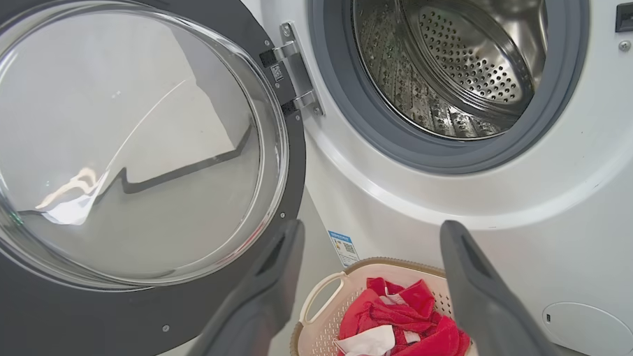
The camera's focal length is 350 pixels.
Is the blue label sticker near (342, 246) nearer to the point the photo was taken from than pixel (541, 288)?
no

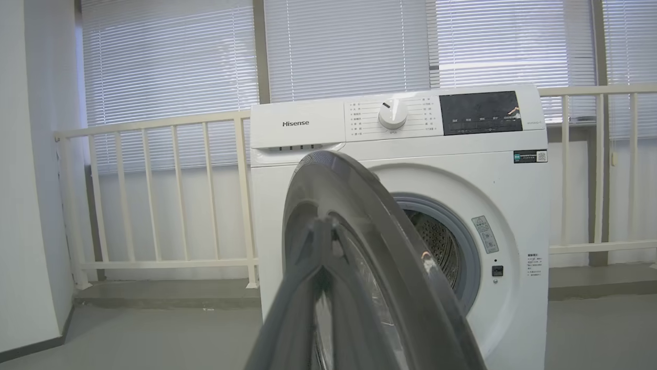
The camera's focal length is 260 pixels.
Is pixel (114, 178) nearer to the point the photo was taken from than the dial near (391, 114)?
no

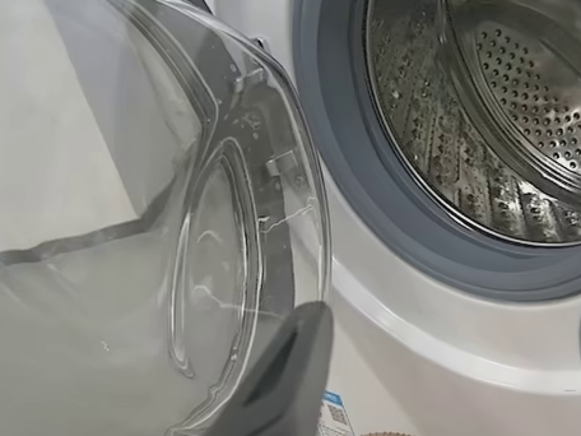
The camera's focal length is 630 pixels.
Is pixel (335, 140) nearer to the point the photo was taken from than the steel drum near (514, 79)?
yes

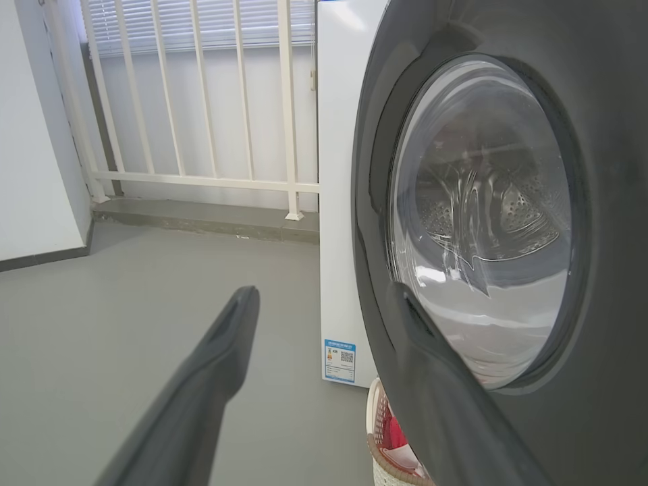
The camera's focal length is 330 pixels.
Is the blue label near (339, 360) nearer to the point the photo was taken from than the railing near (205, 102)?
yes

